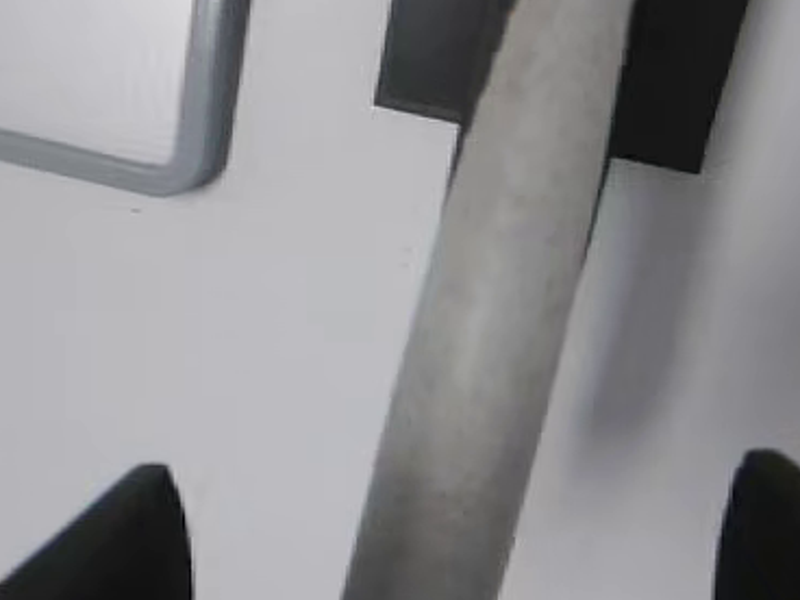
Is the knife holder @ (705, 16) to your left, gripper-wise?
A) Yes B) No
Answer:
B
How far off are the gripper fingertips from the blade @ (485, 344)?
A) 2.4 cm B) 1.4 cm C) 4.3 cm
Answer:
A
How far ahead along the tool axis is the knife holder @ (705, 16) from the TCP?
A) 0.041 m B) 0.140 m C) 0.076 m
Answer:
B
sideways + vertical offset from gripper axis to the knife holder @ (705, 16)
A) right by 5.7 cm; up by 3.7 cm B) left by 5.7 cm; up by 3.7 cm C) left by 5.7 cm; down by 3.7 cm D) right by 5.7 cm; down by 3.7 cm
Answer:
A
